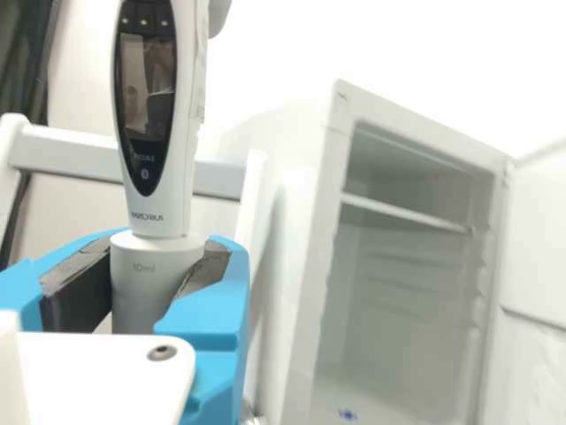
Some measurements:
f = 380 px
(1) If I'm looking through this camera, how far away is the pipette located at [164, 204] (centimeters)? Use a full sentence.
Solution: The pipette located at [164, 204] is at a depth of 10.9 cm.
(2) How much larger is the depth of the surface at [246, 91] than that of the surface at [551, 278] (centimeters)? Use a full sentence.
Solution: The offset in depth of the surface at [246, 91] relative to the surface at [551, 278] is 76.7 cm.
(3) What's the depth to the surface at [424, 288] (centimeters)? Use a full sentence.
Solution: Measured from the camera, the surface at [424, 288] is 61.3 cm away.
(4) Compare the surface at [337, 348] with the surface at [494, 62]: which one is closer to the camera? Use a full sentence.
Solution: Of the surface at [337, 348] and the surface at [494, 62], the one in front from the camera's view is the surface at [494, 62].
